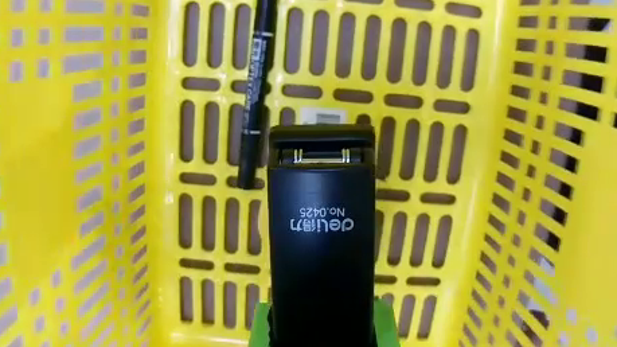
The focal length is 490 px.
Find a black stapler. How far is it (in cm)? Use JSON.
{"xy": [319, 303], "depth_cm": 11.5}
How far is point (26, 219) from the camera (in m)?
0.15
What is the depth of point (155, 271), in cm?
28.0
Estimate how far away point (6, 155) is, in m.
0.14
